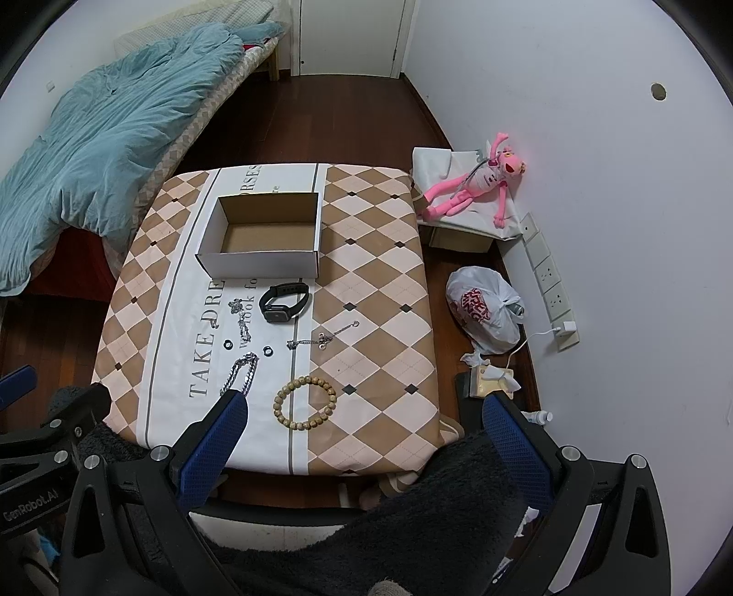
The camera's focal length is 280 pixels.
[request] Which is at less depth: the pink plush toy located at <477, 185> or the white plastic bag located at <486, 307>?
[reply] The white plastic bag sits closer.
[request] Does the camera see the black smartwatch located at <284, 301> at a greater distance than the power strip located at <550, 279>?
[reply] nope
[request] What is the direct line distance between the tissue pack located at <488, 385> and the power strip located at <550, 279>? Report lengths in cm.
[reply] 36.1 centimetres or so.
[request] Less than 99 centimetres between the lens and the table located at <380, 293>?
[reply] yep
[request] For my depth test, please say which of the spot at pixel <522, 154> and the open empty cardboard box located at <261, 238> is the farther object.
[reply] The spot at pixel <522, 154> sits farther back.
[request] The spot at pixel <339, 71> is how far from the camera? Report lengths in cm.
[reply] Roughly 173.8 centimetres from the viewpoint.
